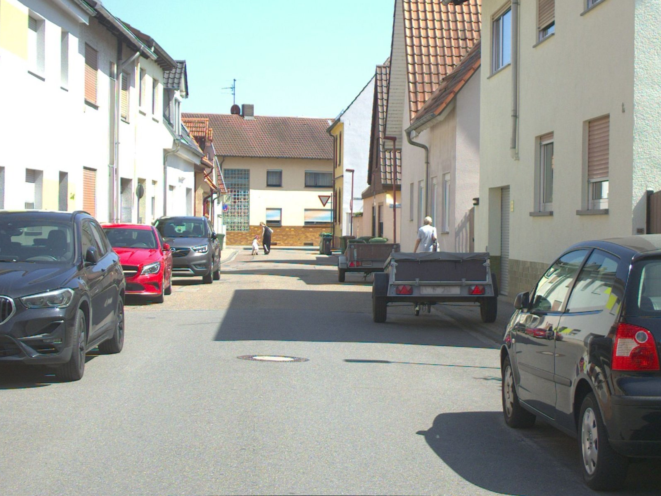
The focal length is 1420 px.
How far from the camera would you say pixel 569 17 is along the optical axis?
2194cm

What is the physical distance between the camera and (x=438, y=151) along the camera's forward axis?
3994 cm

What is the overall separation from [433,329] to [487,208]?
10536mm

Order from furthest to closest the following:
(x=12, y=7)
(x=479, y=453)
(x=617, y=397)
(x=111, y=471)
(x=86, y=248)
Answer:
(x=12, y=7)
(x=86, y=248)
(x=479, y=453)
(x=111, y=471)
(x=617, y=397)

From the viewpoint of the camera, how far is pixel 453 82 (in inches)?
1445

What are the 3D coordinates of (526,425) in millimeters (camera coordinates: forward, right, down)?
(10529, 1452, 1309)

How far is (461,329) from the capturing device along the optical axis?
20436 mm

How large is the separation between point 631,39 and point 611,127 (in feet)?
5.67

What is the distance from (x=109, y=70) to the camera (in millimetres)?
34498

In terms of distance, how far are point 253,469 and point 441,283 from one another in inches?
464

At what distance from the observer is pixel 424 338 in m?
18.8

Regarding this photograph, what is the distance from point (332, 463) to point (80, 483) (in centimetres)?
162

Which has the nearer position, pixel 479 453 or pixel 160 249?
pixel 479 453

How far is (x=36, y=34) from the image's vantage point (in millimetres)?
25554

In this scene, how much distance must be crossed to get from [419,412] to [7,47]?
14605mm

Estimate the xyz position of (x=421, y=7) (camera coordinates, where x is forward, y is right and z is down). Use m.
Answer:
(41.18, 2.64, -6.94)

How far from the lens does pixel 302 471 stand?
8.65 metres

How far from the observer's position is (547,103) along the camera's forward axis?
23.8 m

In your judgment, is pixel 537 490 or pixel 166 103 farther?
pixel 166 103

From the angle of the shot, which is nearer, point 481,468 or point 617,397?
point 617,397

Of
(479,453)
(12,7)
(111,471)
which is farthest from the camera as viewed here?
(12,7)

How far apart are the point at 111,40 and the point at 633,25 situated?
18819mm

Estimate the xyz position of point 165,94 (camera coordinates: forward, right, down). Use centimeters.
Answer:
(4400, -513, -475)
